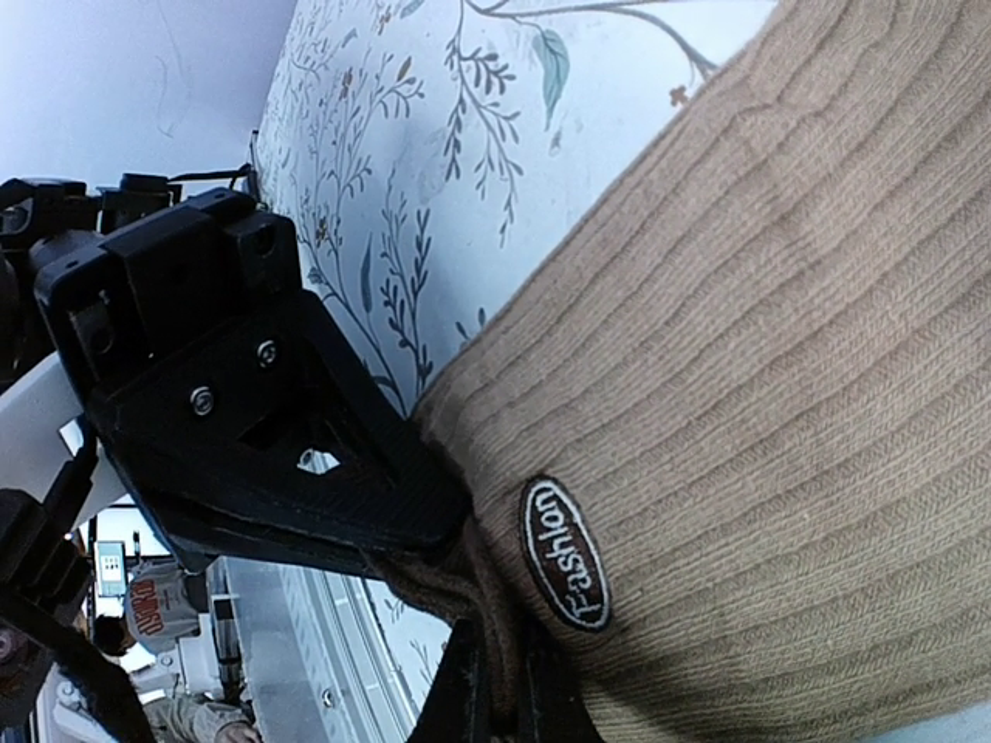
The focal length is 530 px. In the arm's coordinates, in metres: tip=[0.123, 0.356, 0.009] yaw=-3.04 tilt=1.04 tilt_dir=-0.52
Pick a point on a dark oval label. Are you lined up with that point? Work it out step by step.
Dark oval label: pixel (559, 548)
Where the gripper would land if it went straight down: (517, 635)
Gap right in the image ≈ 0.013 m
Gap up in the image ≈ 0.022 m
Image right, in the arm's axes = (cos(yaw), sin(yaw)) = (cos(-3.04), sin(-3.04)) = (-0.995, -0.101)
Image up, in the arm's axes = (-sin(yaw), cos(yaw)) = (0.101, -0.995)
Move = gap right × image right + gap up × image up = 0.013 × (-0.995, -0.101) + 0.022 × (0.101, -0.995) = (-0.011, -0.023) m
New position = tip + move = (0.123, 0.356) + (-0.011, -0.023) = (0.112, 0.333) m
Length of the move = √((-0.011)² + (-0.023)²) = 0.025 m
Lined up (within 0.02 m)? 0.025 ≥ 0.02, so no
